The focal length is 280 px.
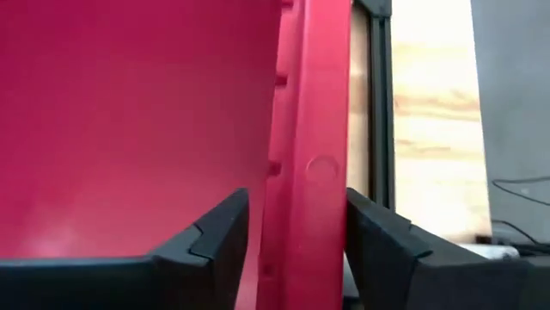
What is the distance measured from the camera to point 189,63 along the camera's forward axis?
27.2 cm

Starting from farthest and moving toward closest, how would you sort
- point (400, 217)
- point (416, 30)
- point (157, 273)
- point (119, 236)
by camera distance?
1. point (416, 30)
2. point (119, 236)
3. point (400, 217)
4. point (157, 273)

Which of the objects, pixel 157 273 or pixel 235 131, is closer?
pixel 157 273

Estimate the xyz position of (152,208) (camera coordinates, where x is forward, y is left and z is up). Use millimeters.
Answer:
(255, 110, -49)

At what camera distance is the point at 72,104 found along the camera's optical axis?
0.924 ft

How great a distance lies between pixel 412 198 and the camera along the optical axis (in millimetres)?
293

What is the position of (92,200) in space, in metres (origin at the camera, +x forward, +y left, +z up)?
(0.264, 0.171, -0.042)

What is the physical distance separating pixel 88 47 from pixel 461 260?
13.86 inches

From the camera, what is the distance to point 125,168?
0.868ft

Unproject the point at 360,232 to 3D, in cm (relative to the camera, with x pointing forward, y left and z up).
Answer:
(8.5, -2.7, -2.3)

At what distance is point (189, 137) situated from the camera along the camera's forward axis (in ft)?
0.86

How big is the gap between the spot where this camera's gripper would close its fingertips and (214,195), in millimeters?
160

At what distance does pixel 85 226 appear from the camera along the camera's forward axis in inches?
10.19

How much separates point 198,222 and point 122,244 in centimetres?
21.8

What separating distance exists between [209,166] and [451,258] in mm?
220

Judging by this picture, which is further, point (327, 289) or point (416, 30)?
point (416, 30)

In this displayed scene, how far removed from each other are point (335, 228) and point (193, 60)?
0.777 ft

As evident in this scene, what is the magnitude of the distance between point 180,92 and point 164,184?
0.291 feet

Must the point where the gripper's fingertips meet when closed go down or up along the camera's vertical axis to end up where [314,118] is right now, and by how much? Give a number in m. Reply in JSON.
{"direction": "up", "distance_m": 0.032}

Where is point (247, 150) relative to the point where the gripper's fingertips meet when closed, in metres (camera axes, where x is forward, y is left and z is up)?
(0.142, 0.033, 0.023)

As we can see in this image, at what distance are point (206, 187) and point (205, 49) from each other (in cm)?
13.2

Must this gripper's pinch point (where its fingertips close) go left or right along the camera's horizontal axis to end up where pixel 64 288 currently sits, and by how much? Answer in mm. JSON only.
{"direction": "left", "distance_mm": 37}

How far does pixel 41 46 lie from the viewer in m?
0.29

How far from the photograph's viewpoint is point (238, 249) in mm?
83

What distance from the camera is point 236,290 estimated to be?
0.274 feet

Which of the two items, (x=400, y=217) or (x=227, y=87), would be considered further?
(x=227, y=87)

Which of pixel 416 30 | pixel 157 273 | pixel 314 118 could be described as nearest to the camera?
pixel 157 273
